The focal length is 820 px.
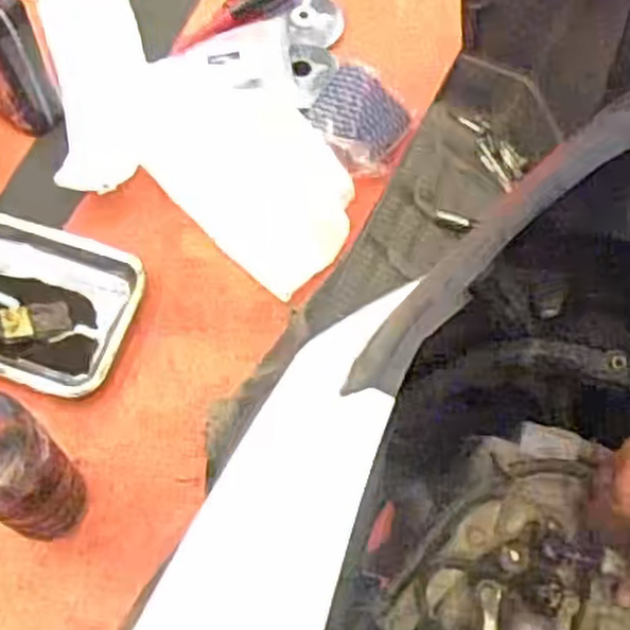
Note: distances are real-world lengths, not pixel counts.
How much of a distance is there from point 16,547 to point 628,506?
712mm

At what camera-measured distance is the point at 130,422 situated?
3.128 feet

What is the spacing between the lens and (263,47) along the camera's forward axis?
1150mm

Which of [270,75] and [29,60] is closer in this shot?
[29,60]

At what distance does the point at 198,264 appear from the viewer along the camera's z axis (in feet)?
3.379

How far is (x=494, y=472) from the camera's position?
47.7cm

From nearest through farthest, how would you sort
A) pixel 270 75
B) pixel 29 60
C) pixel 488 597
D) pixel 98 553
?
pixel 488 597, pixel 98 553, pixel 29 60, pixel 270 75

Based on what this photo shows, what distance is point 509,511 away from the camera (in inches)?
19.01

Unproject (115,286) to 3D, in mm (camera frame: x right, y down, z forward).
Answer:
(-247, -35, 1018)

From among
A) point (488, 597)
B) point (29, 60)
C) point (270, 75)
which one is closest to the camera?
point (488, 597)

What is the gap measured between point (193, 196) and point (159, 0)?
0.570 metres

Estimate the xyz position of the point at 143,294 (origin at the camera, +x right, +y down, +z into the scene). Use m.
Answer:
(-0.209, -0.025, 1.004)

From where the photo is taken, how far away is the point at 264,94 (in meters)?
1.113

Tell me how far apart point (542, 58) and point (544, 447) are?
425mm

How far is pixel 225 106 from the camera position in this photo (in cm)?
111.6

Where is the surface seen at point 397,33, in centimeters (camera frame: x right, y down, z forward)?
(12.1, -41.4, 120.0)

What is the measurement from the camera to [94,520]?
918 millimetres

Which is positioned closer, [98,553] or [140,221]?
[98,553]

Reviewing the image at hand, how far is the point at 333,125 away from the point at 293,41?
18.5cm

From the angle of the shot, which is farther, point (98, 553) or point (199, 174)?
point (199, 174)

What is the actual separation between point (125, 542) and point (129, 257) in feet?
1.110

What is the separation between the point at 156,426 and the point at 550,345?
543 mm

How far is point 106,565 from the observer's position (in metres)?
0.909
